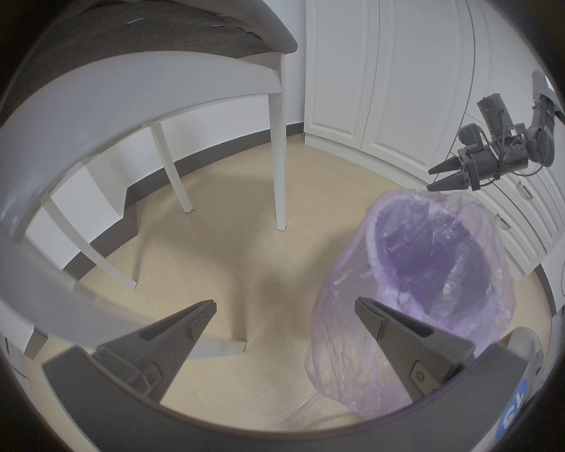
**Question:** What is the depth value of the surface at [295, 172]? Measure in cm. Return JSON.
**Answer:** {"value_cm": 69.5}

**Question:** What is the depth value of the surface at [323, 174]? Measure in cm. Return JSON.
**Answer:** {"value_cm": 68.4}

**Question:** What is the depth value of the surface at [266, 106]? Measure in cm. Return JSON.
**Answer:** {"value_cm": 81.7}

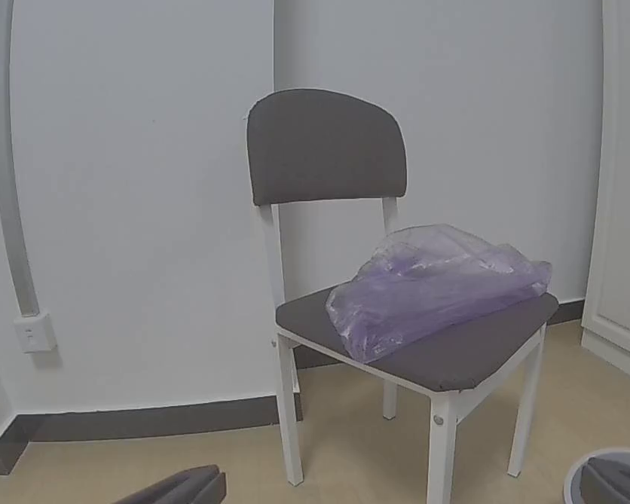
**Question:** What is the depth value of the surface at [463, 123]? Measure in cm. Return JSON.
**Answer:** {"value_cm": 119.5}

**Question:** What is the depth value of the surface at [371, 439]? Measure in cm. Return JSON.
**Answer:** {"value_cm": 91.3}

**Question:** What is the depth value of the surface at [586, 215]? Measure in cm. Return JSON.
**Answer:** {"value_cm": 133.9}

